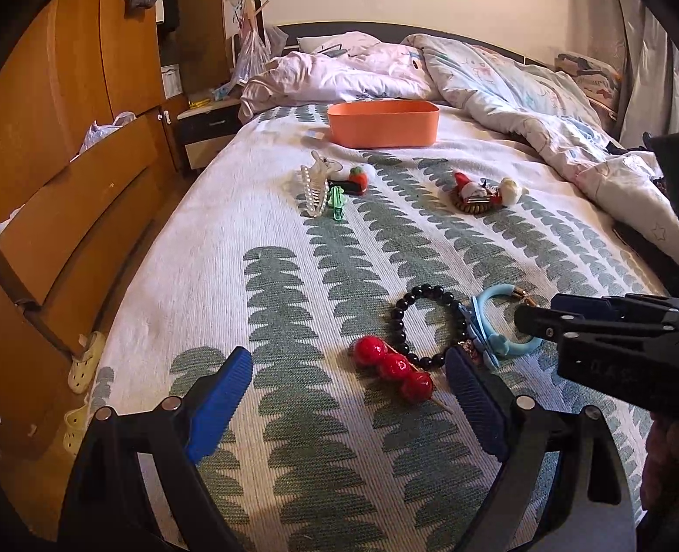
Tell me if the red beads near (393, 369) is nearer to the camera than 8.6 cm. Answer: No.
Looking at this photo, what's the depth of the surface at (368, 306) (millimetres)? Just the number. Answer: 196
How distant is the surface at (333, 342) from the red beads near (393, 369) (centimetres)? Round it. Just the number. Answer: 5
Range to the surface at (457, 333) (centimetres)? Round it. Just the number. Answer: 18
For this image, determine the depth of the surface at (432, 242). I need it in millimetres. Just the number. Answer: 241
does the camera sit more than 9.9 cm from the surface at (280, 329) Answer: Yes.
